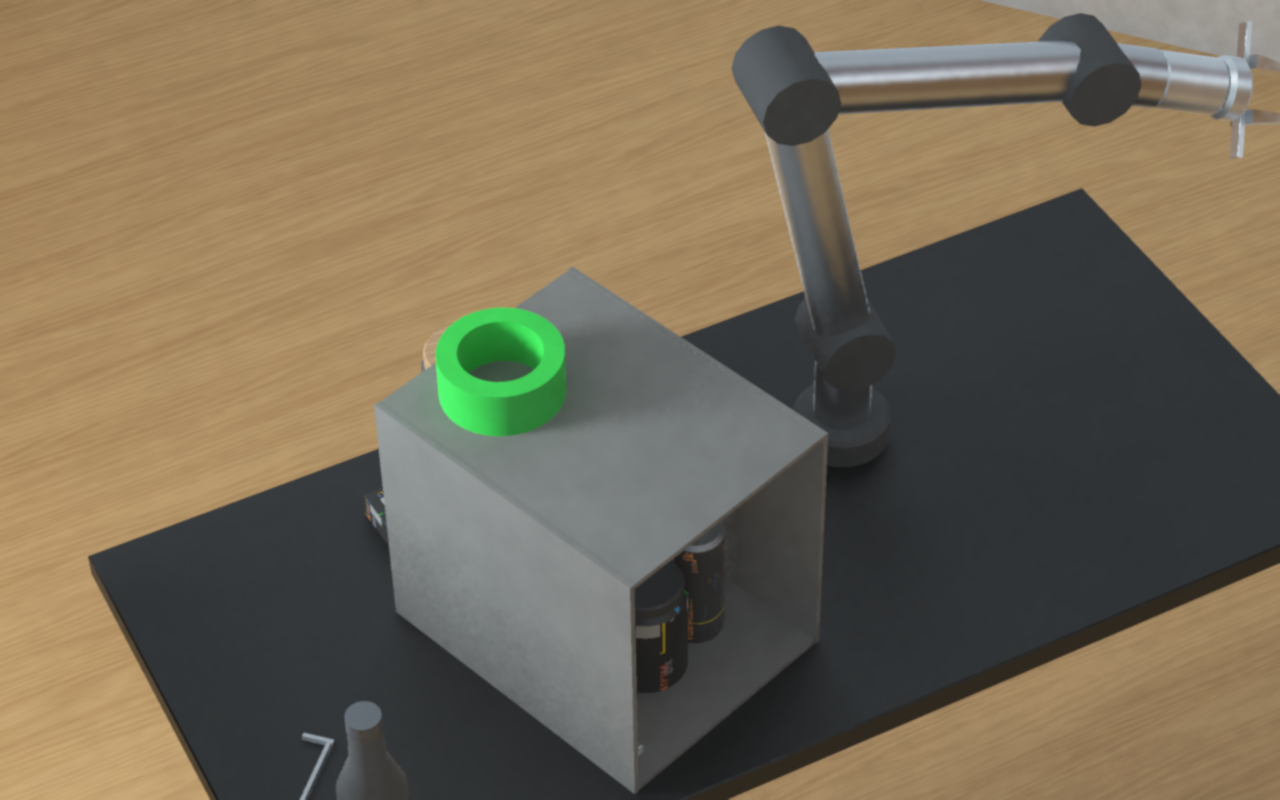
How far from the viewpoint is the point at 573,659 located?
2.638 metres

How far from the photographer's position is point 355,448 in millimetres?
4279

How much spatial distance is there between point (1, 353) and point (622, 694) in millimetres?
2064

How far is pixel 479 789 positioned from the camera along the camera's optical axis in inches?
106.21

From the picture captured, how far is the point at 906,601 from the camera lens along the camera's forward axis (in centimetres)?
284.9

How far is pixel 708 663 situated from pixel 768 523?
0.145 meters

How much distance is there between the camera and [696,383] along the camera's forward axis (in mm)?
2667

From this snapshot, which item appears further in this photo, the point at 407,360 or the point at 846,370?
the point at 407,360

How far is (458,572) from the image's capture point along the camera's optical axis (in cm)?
270.9

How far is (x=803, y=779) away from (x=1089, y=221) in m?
0.959

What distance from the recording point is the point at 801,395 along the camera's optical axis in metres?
2.997

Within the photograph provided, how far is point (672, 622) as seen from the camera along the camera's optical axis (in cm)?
270.3

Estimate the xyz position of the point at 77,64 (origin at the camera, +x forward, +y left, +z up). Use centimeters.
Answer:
(490.3, 91.3, 54.4)

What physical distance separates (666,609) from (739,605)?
0.166 m

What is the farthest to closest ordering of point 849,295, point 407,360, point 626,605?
point 407,360
point 849,295
point 626,605

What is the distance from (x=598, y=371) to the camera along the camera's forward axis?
2.680 m

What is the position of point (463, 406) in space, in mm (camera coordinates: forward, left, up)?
(2611, 153, -6)

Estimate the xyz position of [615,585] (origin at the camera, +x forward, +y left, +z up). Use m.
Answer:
(2.512, 0.020, -0.154)

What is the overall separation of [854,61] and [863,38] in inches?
89.73

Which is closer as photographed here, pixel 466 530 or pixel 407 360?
pixel 466 530

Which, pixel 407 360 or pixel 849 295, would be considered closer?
pixel 849 295

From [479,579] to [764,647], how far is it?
0.292m

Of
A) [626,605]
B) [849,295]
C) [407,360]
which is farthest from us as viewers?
[407,360]
